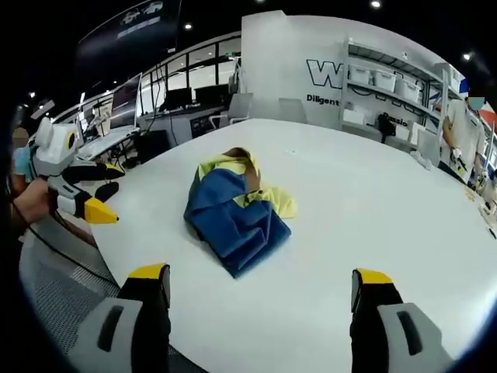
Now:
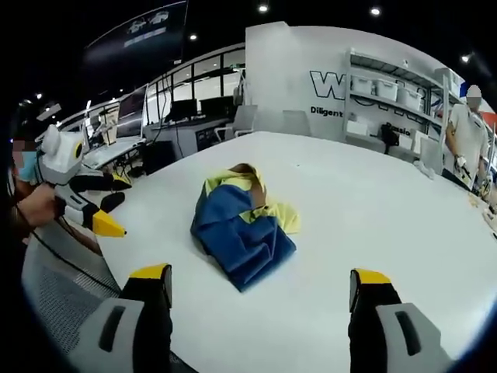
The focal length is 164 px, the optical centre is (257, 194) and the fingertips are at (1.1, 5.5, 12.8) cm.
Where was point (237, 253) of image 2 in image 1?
[231, 238]
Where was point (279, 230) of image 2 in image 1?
[274, 214]
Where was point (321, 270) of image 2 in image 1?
[317, 257]
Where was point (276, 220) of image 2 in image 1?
[271, 204]
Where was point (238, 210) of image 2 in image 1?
[232, 194]
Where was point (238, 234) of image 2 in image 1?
[232, 218]
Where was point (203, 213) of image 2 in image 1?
[196, 198]
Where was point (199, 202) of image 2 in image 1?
[192, 187]
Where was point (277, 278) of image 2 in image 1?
[272, 264]
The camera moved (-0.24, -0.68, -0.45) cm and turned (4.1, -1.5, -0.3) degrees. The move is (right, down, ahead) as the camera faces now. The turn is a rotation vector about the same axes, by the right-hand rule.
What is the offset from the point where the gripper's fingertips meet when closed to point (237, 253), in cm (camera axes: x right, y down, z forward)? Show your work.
Match in image 1: (231, 238)
Lens distortion: small
Corrected for the turn = (231, 238) rotated by (-4.1, 1.5, 0.3) degrees = (235, 251)
Shift in x = 235 - 237 = -2 px, too small to triangulate
Depth ~ 21.5 cm
Right of the camera ~ -2.8 cm
Down from the camera ~ 8.2 cm
From the fingertips = (right, down, depth) - fingertips = (-2.8, 8.2, 21.5) - (1.1, 5.5, 12.8) = (-3.9, 2.7, 8.7) cm
Would the fingertips close on that exact spot? no
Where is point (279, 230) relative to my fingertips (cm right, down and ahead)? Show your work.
Match in image 1: (274, 214)
Lens distortion: small
Corrected for the turn = (274, 214) rotated by (-4.1, 1.5, 0.3) degrees = (278, 226)
Shift in y = 226 - 230 = -4 px, too small to triangulate
Depth ~ 25.4 cm
Right of the camera ~ 3.5 cm
Down from the camera ~ 5.7 cm
From the fingertips = (right, down, depth) - fingertips = (3.5, 5.7, 25.4) - (1.1, 5.5, 12.8) = (2.4, 0.2, 12.6) cm
Would the fingertips close on that exact spot? no
